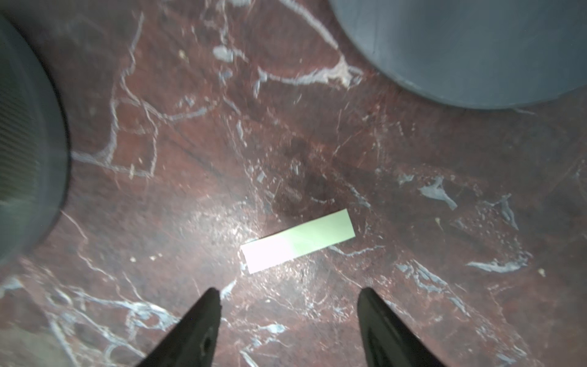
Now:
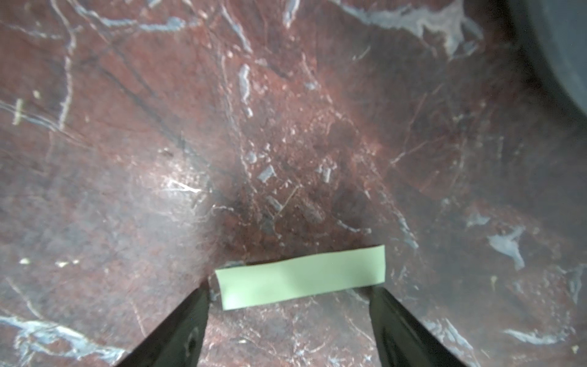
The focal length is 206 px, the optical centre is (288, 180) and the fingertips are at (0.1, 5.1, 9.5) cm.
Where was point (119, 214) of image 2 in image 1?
[183, 219]
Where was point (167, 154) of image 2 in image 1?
[205, 178]
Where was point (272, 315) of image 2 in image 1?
[284, 275]
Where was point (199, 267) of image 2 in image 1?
[231, 246]
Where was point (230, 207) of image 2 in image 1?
[244, 202]
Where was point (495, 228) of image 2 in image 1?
[421, 181]
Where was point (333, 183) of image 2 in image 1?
[301, 174]
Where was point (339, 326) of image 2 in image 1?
[333, 278]
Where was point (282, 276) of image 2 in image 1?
[283, 243]
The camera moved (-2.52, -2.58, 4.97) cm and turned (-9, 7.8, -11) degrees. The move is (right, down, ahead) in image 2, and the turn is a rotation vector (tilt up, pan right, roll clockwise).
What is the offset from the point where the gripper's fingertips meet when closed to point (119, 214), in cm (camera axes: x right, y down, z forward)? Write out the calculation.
Same point in image 1: (183, 219)
Lens distortion: small
With the camera's turn undone = (183, 219) rotated by (9, -7.8, 11) degrees = (143, 163)
Parallax in y = 163 - 214 = -51 px
Pixels from centre = 163 - 180 = -17 px
Depth = (focal length · move down - pixels from centre · move ahead) / parallax = (206 · (-2.58) - (-17) · 4.97) / (-51) = (-531.48 - (-84.49)) / (-51) = -446.99 / (-51) = 8.8 cm
Right of the camera = (x - centre x) · depth / focal length = (119 - 288) · 8.8 / 206 = -7.2 cm
Down from the camera = (y - centre y) · depth / focal length = (214 - 180) · 8.8 / 206 = 1.5 cm
Offset = (right, down, depth) - fingertips = (-7.2, 1.5, 8.8) - (0.1, 5.1, 9.5) = (-7.3, -3.6, -0.7) cm
Between the fingers? no
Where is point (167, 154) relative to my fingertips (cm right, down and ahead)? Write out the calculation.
Same point in image 1: (205, 178)
Lens distortion: small
With the camera's turn undone = (205, 178) rotated by (9, -7.8, 11) degrees = (174, 124)
Parallax in y = 124 - 154 = -30 px
Pixels from centre = 124 - 180 = -56 px
Depth = (focal length · move down - pixels from centre · move ahead) / parallax = (206 · (-2.58) - (-56) · 4.97) / (-30) = (-531.48 - (-278.32)) / (-30) = -253.16 / (-30) = 8.4 cm
Right of the camera = (x - centre x) · depth / focal length = (167 - 288) · 8.4 / 206 = -4.9 cm
Down from the camera = (y - centre y) · depth / focal length = (154 - 180) · 8.4 / 206 = -1.1 cm
Offset = (right, down, depth) - fingertips = (-4.9, -1.1, 8.4) - (0.1, 5.1, 9.5) = (-5.0, -6.2, -1.1) cm
Between the fingers? no
